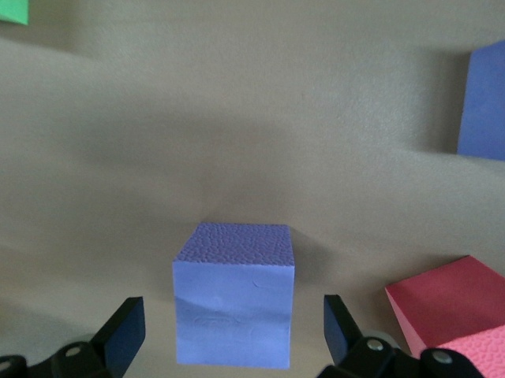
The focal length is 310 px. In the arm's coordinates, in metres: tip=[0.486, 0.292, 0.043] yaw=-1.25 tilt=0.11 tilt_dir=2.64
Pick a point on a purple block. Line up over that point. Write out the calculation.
Purple block: at (233, 303)
Where the gripper would land: (234, 301)
Offset right in the picture ≈ 0.002 m
Offset up in the picture ≈ 0.010 m
Picture right, in the arm's axes = (cos(yaw), sin(yaw)) = (cos(-1.25), sin(-1.25)) = (0.315, -0.949)
Picture up, in the arm's axes = (-sin(yaw), cos(yaw)) = (0.949, 0.315)
Move = offset right * picture right + offset up * picture up = 0.002 * (0.315, -0.949) + 0.010 * (0.949, 0.315) = (0.010, 0.001) m
Goal = tip + move = (0.486, 0.292) + (0.010, 0.001) = (0.496, 0.293) m
Length of the move = sqrt(0.010^2 + 0.001^2) = 0.010 m
Lined up to begin with (within 0.02 m)? 0.010 < 0.02, so yes
